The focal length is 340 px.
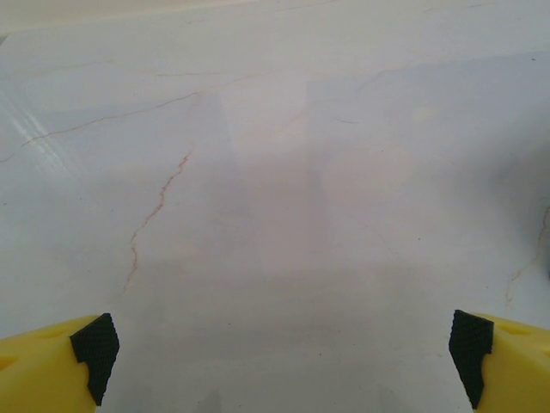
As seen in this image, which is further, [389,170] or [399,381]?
[389,170]

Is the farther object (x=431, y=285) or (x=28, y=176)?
(x=28, y=176)

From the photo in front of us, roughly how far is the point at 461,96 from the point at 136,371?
25.6 cm

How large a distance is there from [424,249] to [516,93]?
14.9 centimetres

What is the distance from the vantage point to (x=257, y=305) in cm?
15.9

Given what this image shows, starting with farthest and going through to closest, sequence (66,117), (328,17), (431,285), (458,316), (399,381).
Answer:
1. (328,17)
2. (66,117)
3. (431,285)
4. (399,381)
5. (458,316)

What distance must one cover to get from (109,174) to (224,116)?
0.285 ft

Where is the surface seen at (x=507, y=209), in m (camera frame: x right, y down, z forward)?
(0.123, 0.002, 0.177)

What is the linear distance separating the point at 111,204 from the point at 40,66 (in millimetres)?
204

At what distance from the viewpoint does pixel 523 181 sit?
0.613ft

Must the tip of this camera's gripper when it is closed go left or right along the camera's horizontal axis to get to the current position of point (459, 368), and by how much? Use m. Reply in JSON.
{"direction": "right", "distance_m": 0.048}

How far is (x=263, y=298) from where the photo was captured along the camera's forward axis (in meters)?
0.160

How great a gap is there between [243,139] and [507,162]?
0.529ft

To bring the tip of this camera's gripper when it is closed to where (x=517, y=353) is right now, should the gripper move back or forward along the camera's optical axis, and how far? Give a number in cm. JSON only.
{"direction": "back", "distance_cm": 2.5}

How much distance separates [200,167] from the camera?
0.215 metres

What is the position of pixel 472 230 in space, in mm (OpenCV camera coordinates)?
(101, 12, 172)

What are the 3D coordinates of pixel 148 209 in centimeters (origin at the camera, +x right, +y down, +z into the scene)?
(-7.5, 0.2, 19.9)

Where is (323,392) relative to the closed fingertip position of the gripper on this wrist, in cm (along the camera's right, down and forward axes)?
(1.8, 4.0, 4.1)

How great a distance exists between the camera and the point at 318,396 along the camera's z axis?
13.4cm

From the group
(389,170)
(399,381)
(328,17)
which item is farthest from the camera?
(328,17)

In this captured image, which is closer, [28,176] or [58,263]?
[58,263]

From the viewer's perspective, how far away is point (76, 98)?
274 mm

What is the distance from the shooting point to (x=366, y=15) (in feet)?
1.030

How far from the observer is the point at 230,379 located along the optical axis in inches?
5.55

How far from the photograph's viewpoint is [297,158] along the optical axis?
0.212 metres

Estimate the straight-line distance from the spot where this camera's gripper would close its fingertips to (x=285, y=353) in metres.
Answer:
0.059

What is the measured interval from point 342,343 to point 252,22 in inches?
11.84
